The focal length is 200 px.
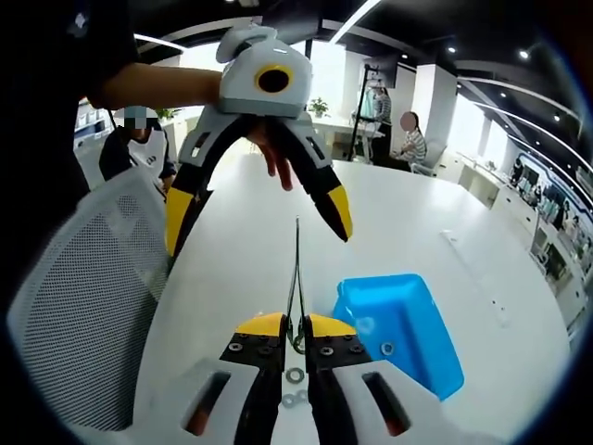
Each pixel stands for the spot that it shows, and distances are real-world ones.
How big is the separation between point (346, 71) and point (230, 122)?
14.006ft

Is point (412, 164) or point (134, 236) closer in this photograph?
point (134, 236)

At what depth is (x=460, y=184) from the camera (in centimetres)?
219.3

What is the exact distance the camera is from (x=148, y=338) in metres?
0.156

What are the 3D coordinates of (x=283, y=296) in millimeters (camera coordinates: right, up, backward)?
(-19, -91, -245)

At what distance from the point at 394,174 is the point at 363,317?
0.656 m

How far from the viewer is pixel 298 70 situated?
0.362 feet

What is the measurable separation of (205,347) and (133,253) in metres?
0.167

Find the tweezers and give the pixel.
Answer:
[296, 269]

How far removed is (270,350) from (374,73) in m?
2.084

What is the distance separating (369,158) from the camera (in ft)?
7.240

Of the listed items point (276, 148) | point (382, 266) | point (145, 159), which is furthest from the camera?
point (145, 159)

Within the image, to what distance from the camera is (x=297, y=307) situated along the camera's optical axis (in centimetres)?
23.3

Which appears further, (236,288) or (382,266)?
(382,266)

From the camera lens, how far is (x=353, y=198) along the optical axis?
48.2 cm

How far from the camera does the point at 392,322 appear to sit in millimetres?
216

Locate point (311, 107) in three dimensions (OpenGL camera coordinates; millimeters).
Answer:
(221, 1907, -2691)

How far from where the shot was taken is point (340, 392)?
4.3 cm
